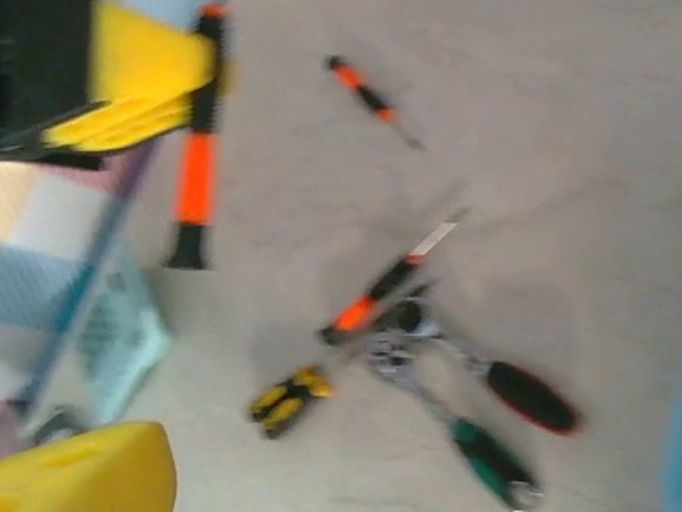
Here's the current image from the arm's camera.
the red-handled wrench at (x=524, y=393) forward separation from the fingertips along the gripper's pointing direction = 22.2 centimeters
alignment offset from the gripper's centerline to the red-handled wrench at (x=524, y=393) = 4.5 centimeters right; 18.8 centimeters down
